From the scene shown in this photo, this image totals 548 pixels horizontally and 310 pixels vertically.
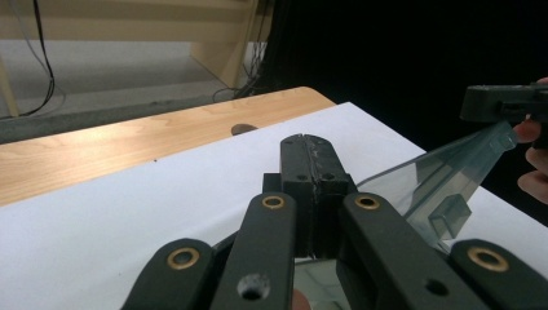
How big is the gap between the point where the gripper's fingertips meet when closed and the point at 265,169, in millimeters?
221

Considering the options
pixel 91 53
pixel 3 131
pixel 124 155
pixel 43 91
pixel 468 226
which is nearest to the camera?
pixel 124 155

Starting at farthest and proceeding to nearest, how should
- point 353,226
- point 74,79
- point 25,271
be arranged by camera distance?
point 74,79 > point 25,271 > point 353,226

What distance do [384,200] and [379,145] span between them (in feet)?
1.320

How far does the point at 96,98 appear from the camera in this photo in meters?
1.471

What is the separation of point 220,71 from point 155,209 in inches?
72.95

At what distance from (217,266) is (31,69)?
1.973 meters

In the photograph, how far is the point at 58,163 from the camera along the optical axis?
282 mm

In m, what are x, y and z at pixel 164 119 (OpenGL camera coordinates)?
(-0.151, 0.049, -0.387)

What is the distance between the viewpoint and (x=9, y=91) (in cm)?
120.4

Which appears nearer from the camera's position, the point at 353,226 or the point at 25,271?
the point at 353,226

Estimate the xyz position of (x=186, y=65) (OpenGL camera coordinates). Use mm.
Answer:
(-632, 650, -2025)

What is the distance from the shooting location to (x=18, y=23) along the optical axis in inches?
40.72

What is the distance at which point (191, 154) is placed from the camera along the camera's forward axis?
0.316m

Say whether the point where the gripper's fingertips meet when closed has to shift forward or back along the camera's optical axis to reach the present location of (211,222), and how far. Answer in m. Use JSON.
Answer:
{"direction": "forward", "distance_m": 0.142}

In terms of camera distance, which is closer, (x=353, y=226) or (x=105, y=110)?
(x=353, y=226)

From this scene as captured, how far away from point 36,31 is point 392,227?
146.5cm

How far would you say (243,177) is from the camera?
0.312 m

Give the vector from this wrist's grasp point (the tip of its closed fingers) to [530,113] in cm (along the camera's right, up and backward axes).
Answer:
(17.1, 3.2, -8.5)

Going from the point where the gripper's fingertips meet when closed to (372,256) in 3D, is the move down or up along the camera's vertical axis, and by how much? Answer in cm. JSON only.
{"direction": "down", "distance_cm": 1.9}

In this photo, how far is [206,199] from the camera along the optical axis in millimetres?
272

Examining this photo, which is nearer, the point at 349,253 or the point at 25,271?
the point at 349,253

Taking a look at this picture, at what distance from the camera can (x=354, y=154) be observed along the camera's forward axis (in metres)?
0.412

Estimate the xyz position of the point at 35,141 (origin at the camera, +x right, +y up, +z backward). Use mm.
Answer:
(-252, 14, -293)

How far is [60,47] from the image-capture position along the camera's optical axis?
176.0cm

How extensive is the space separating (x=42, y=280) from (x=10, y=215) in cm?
6.5

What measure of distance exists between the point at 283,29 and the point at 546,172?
129.3cm
